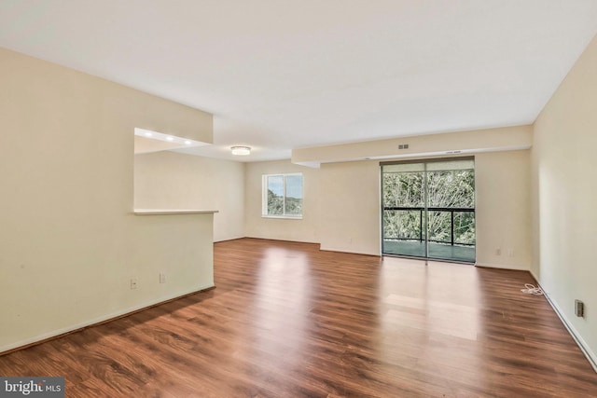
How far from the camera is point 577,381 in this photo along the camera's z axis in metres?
1.92

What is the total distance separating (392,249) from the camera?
652 centimetres

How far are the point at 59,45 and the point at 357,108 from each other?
3.04 m

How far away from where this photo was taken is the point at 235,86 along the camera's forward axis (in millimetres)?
3047

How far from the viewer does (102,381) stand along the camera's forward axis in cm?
193

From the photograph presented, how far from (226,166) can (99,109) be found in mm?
5894

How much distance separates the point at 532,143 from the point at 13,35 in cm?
628

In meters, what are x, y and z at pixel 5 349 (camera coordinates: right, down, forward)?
(-2.30, 1.18, 2.26)

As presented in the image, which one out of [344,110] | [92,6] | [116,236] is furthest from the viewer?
[344,110]

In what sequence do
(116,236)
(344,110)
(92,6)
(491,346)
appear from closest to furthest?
(92,6) < (491,346) < (116,236) < (344,110)

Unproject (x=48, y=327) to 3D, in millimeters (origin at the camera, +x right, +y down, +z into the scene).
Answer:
(-2173, 1117, 2504)

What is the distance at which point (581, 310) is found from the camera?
2402 millimetres

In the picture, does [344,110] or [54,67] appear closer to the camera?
[54,67]

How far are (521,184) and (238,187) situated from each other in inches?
281

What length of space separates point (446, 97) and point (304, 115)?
5.87 feet

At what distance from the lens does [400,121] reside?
4367 mm

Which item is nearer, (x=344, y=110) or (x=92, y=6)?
(x=92, y=6)

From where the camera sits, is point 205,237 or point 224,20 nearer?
point 224,20

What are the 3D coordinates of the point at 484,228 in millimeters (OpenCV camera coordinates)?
(3426, 550, 5312)

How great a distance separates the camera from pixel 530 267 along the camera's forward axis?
4945 mm

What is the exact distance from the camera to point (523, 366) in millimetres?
2100

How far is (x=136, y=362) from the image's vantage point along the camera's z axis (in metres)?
2.16

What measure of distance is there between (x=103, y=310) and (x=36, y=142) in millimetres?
1674
